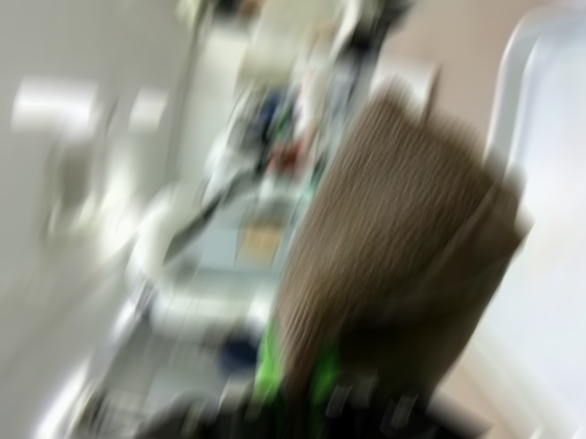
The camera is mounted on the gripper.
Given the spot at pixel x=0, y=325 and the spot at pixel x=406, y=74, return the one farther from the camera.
The spot at pixel x=0, y=325

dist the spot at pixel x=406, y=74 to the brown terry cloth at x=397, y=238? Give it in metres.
0.69 m

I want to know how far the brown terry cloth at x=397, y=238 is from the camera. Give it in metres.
0.11 m

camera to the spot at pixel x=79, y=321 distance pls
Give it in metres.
3.40 m

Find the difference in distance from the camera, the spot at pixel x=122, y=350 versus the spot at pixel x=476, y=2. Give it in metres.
3.76 m

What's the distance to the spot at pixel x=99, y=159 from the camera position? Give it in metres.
3.44 m

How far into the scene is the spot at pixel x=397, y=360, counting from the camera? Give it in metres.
0.14 m

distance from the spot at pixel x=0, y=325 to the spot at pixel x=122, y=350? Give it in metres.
2.31 m

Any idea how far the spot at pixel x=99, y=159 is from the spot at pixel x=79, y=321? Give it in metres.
1.44 m

